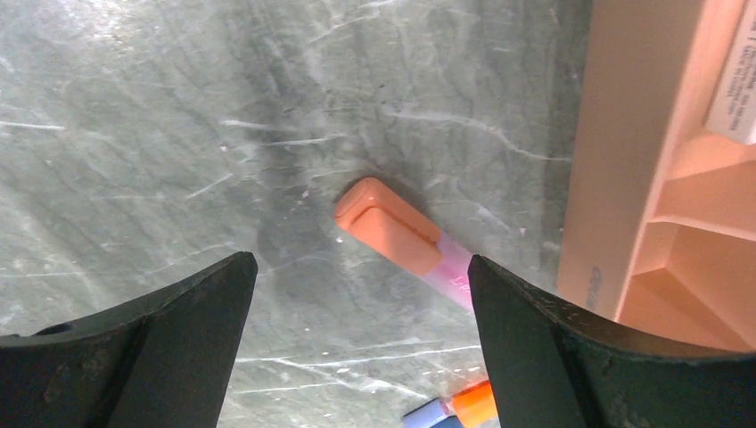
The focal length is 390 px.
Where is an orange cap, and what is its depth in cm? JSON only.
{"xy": [376, 216], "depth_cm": 14.1}
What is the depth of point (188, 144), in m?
0.130
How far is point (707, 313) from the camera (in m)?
0.181
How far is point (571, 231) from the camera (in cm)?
17.4
